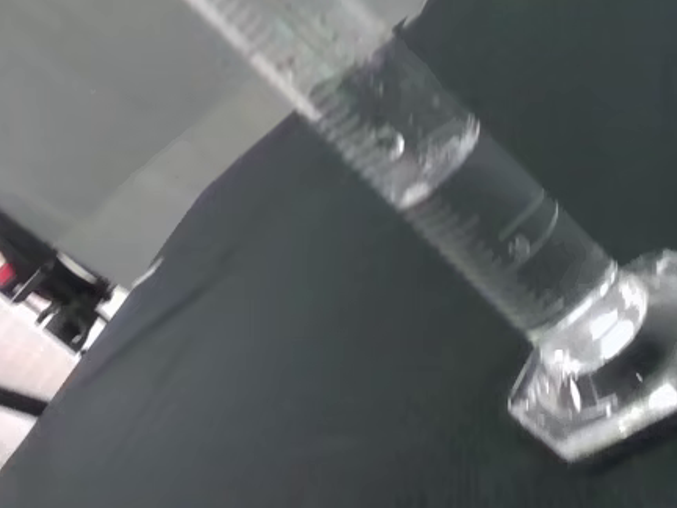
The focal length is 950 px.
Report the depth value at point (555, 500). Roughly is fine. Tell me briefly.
Close to 0.22 meters.

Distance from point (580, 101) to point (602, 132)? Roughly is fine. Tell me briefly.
approx 0.04 meters

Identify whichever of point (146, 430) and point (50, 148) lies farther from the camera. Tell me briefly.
Point (50, 148) sits farther back.

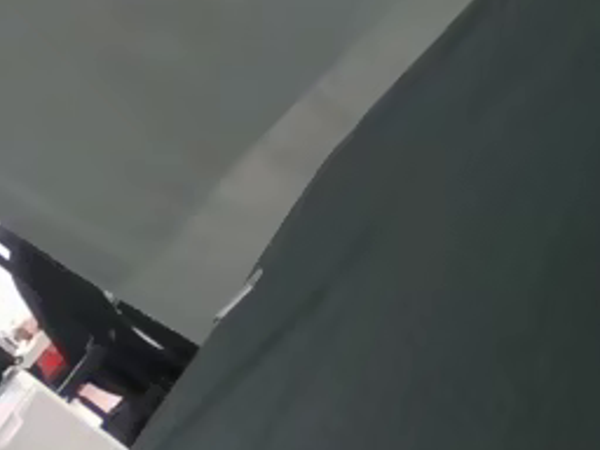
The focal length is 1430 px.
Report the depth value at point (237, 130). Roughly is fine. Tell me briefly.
Close to 1.76 meters.

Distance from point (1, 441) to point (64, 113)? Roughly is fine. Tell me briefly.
approx 1.06 meters

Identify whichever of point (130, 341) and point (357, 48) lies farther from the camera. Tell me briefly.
Point (130, 341) sits farther back.

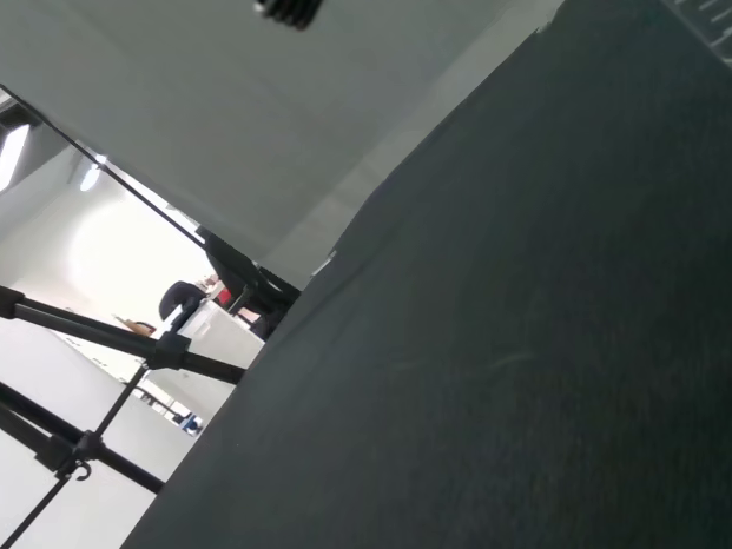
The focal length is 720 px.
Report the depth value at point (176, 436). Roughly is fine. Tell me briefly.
Close to 2.27 meters.

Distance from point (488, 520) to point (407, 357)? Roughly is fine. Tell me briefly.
approx 0.15 meters

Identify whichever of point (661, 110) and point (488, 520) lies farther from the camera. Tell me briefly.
Point (661, 110) sits farther back.

